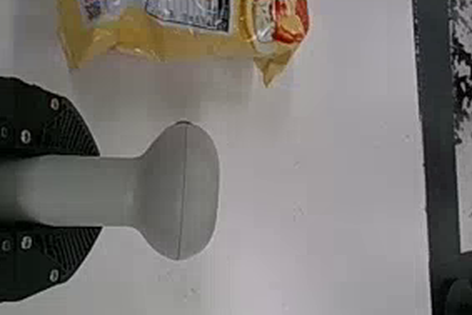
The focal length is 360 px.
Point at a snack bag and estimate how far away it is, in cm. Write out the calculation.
Location: (155, 24)
Opposite edges: (60, 36), (304, 36)
Apparent size = 304 − 60 = 244 px
Actual size ≈ 18.4 cm
Depth = focal length × actual size ÷ apparent size = 360 × 18.4 ÷ 244 = 27.1 cm
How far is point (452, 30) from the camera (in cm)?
206.3
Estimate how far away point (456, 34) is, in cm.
207.6
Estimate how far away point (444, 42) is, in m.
2.009
